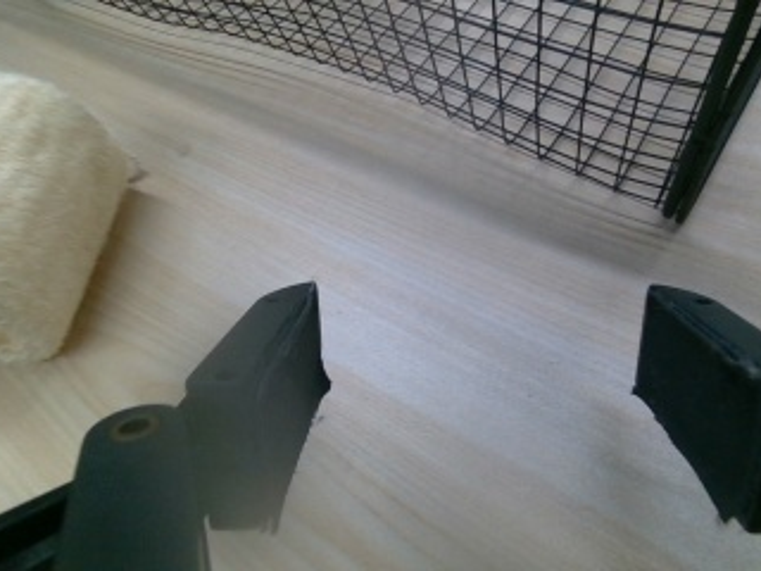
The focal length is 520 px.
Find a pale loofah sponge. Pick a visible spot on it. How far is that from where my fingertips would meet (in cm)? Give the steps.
Where the fingertips would meet: pixel (474, 324), depth ≈ 11.2 cm
Pale loofah sponge: pixel (29, 167), depth ≈ 15.0 cm
Forward = object depth - fingertip depth = 15.0 - 11.2 = 3.8 cm
Right of the fingertips ≈ -12.7 cm
Down from the fingertips ≈ -4.3 cm
Straight-line distance = √(forward² + right² + down²) = √(3.8² + (-12.7)² + (-4.3)²) = 13.9 cm
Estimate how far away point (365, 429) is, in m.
0.141
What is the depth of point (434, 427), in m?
0.138
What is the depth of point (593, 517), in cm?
12.2
